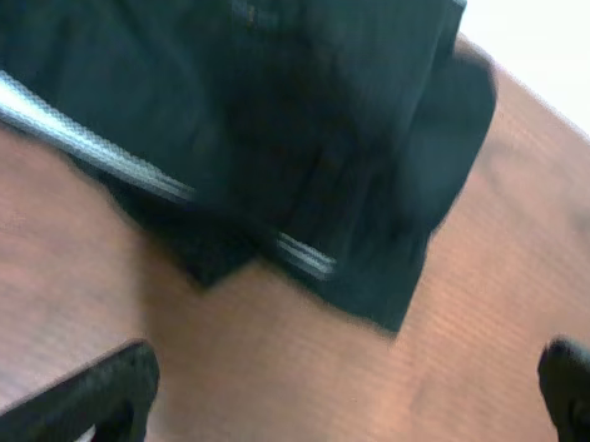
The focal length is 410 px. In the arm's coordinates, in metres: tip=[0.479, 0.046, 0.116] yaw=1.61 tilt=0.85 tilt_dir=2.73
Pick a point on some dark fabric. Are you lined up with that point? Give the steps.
Dark fabric: pixel (295, 98)
Spot straight below the gripper: (236, 346)
Offset right in the image ≈ 0.011 m
Offset up in the image ≈ 0.122 m
Image right, in the arm's axes = (cos(yaw), sin(yaw)) = (cos(1.61), sin(1.61)) = (-0.039, 0.999)
Image up, in the arm's axes = (-sin(yaw), cos(yaw)) = (-0.999, -0.039)
Move = offset right · image right + offset up · image up = 0.011 · (-0.039, 0.999) + 0.122 · (-0.999, -0.039) = (-0.122, 0.006) m
Target = tip + move = (0.479, 0.046) + (-0.122, 0.006) = (0.357, 0.052) m
Distance to move = √((-0.122)² + 0.006²) = 0.122 m
Lined up (within 0.02 m)? 0.122 ≥ 0.02, so no
